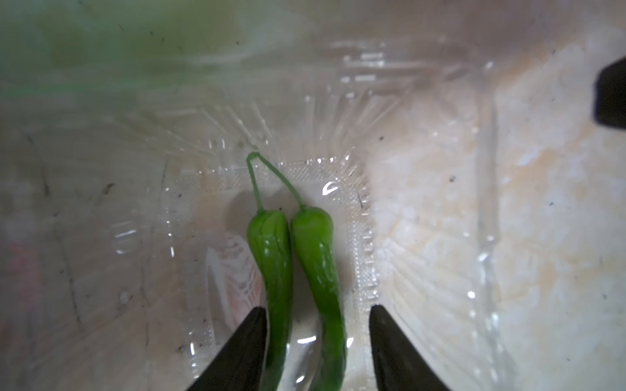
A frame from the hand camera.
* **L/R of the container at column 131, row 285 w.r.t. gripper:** left
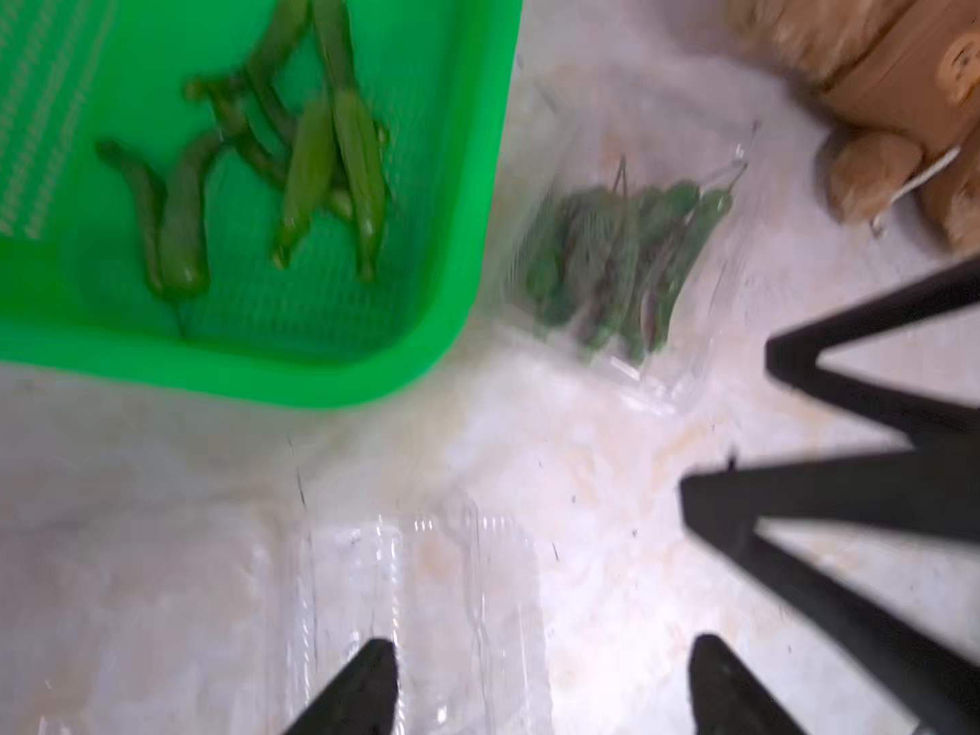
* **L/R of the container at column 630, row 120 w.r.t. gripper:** right
